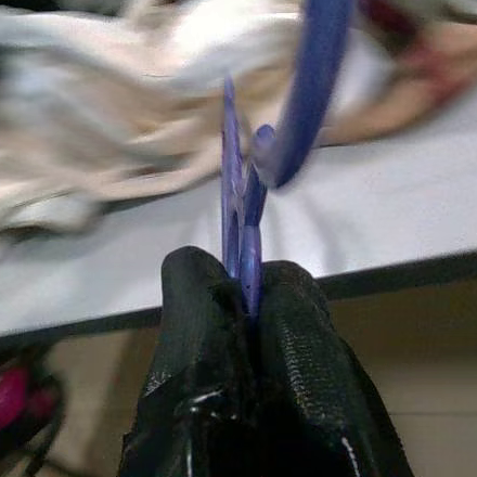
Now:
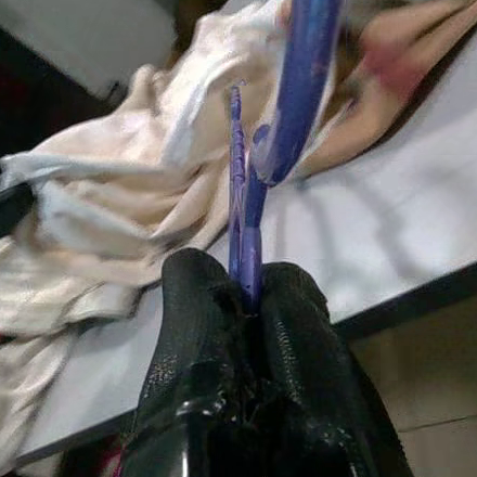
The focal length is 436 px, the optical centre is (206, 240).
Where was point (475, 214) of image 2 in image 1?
[474, 214]
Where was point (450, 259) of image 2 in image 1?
[444, 246]
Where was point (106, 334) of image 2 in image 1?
[53, 246]
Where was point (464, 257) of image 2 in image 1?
[457, 246]
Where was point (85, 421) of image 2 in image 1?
[13, 324]
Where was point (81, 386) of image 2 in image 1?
[13, 291]
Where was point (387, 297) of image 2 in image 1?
[377, 266]
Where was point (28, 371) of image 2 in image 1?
out of view
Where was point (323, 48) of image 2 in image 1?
on the gripper
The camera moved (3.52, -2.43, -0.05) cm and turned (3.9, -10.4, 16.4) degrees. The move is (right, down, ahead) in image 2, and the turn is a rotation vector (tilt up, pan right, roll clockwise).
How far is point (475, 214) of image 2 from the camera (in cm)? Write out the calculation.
Same point in image 1: (474, 214)
Lens distortion: small
Without the rotation = (474, 214) rotated by (-3.9, 10.4, -16.4) degrees = (577, 145)
Disparity in x = 577 - 475 = 102 px
Pixels from centre = 577 - 206 = 371 px
Depth = (focal length × move right - pixels from centre × move ahead) / disparity = (436 × 3.52 - 371 × (-0.05)) / 102 = (1534.72 - (-18.55)) / 102 = 1553.27 / 102 = 15.2 cm
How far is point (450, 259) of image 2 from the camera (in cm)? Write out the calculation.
Same point in image 1: (444, 246)
Lens distortion: small
Without the rotation = (444, 246) rotated by (-3.9, 10.4, -16.4) degrees = (553, 190)
Disparity in x = 553 - 450 = 103 px
Pixels from centre = 553 - 206 = 347 px
Depth = (focal length × move right - pixels from centre × move ahead) / disparity = (436 × 3.52 - 347 × (-0.05)) / 103 = (1534.72 - (-17.35)) / 103 = 1552.07 / 103 = 15.1 cm
